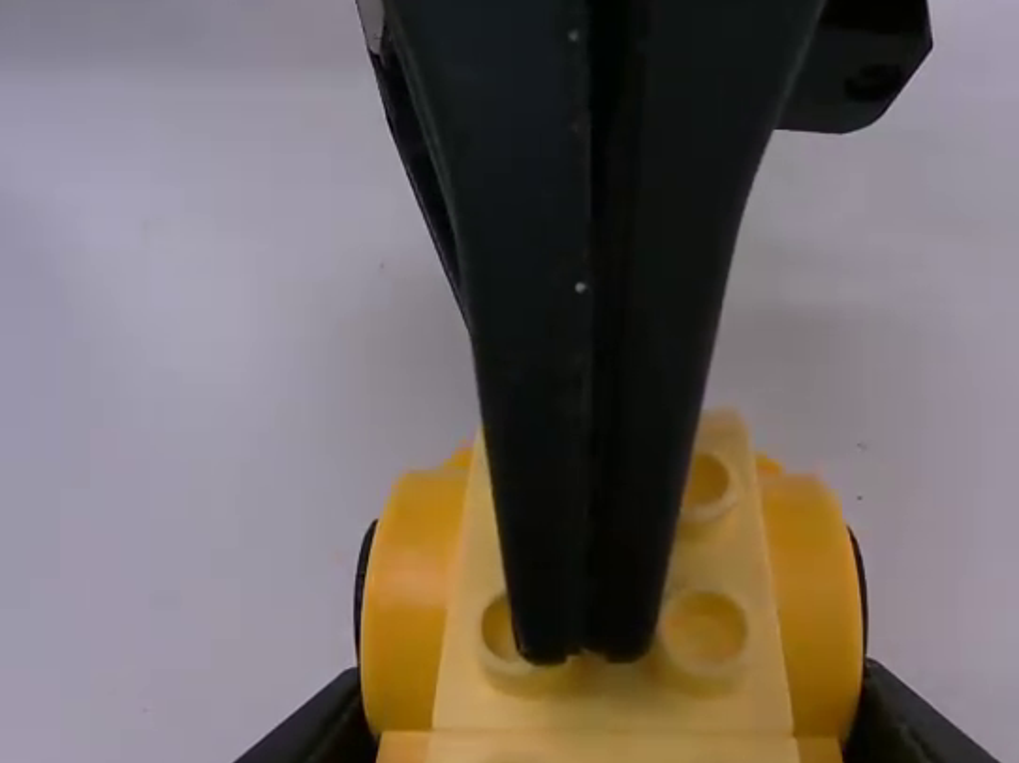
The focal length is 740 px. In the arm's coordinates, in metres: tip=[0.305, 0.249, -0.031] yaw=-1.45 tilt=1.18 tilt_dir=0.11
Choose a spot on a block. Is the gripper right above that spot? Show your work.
Block: at (711, 677)
Going straight down, the gripper lands at: (609, 707)
Gap right in the image ~ 0.008 m
Gap up in the image ~ -0.011 m, after correcting for the viewing angle (in raw pixels, the point is above the landing spot)
Image right, in the arm's axes = (cos(yaw), sin(yaw)) = (cos(-1.45), sin(-1.45)) = (0.121, -0.993)
Image up, in the arm's axes = (-sin(yaw), cos(yaw)) = (0.993, 0.121)
Move = gap right * image right + gap up * image up = 0.008 * (0.121, -0.993) + (-0.011) * (0.993, 0.121) = (-0.010, -0.009) m
New position = tip + move = (0.305, 0.249) + (-0.010, -0.009) = (0.295, 0.240) m
Length of the move = sqrt((-0.010)**2 + (-0.009)**2) = 0.013 m
Lined up (within 0.02 m)? 0.013 < 0.02, so yes
